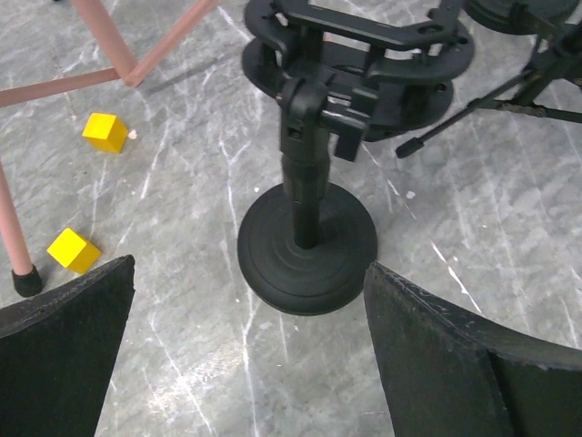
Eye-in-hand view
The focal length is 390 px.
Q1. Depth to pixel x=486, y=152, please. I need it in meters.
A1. 0.341

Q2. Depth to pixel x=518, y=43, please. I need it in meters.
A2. 0.379

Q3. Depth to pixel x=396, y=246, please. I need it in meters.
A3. 0.316

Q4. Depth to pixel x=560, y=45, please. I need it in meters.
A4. 0.263

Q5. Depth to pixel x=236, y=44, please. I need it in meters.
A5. 0.398

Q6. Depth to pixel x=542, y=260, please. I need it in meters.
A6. 0.307

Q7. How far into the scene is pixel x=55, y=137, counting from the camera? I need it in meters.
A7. 0.368

